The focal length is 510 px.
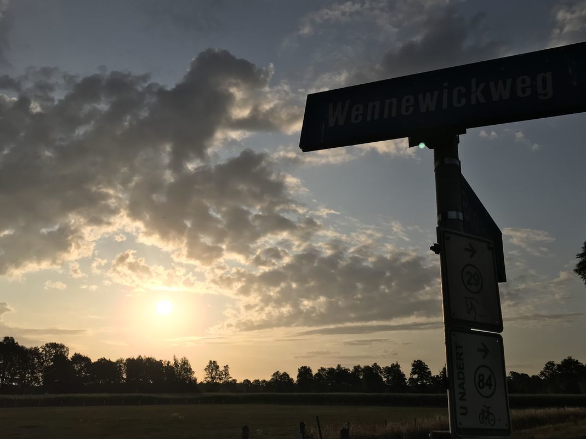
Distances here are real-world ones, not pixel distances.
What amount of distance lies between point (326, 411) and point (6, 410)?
149 ft

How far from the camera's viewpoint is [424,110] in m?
3.33

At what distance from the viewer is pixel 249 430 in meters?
42.4

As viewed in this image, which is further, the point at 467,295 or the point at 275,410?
the point at 275,410

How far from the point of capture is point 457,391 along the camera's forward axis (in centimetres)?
230

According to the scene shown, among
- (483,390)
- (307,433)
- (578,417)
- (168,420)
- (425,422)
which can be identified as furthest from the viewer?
(168,420)

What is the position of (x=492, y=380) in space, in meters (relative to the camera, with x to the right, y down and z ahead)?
(0.96, 0.77, 2.43)

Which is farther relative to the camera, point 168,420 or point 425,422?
point 168,420

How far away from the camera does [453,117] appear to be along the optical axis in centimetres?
320

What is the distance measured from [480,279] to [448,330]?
0.40 metres

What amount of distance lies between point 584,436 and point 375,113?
86.9ft

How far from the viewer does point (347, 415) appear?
62.9m

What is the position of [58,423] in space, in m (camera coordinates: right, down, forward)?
(-22.62, 19.78, 48.77)

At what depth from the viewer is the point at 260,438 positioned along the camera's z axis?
113ft

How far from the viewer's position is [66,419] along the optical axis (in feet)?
182

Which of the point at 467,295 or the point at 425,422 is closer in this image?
the point at 467,295

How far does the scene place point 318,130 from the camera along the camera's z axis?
3705mm

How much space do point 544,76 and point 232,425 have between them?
4933 centimetres

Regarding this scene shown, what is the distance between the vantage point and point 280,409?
79.2m

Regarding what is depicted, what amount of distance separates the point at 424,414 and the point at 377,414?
6.02 metres

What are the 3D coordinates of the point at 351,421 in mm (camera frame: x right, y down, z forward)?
(5924, 20400, 50991)

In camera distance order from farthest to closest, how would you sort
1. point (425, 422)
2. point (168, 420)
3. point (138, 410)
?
point (138, 410) → point (168, 420) → point (425, 422)

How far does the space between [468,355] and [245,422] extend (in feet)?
172
